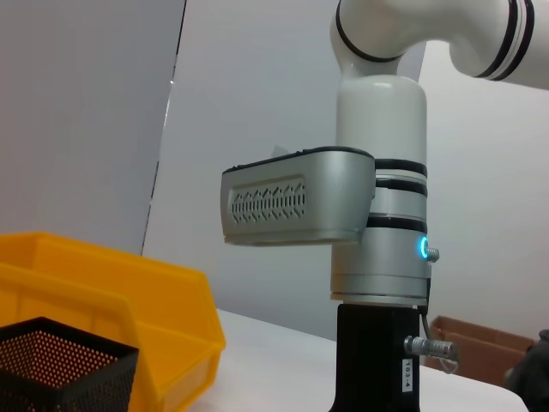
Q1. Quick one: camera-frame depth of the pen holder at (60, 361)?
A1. 316 millimetres

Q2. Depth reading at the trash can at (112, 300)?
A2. 362 millimetres

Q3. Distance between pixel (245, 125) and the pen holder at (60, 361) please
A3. 606 millimetres

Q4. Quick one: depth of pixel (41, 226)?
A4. 623 millimetres

